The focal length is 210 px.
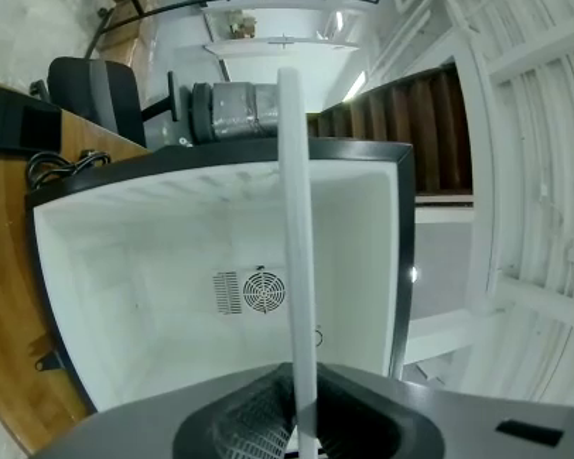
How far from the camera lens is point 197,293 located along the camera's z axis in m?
0.392

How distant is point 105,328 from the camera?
262 mm

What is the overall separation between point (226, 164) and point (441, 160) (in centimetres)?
225.9

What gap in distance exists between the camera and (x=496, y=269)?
1143 millimetres

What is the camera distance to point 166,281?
38.7 cm

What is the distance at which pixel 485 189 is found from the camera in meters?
1.248

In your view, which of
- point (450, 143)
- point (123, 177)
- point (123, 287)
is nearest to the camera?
point (123, 177)

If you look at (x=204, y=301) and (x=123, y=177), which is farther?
(x=204, y=301)

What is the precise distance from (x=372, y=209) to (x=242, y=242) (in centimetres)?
24.2

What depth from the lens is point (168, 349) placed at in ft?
1.263

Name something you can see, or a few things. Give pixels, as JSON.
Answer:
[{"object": "shelf", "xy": [294, 276]}]

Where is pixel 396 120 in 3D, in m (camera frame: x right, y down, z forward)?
(1.103, -1.163, 1.989)

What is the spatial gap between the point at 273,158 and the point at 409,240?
0.152m

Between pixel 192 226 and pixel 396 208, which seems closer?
pixel 396 208

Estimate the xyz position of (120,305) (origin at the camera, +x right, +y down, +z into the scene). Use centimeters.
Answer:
(-29.7, 12.4, 31.1)

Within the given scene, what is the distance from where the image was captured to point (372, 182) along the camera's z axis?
0.213m

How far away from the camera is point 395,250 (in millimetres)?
196

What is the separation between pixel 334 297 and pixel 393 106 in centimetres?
237.2
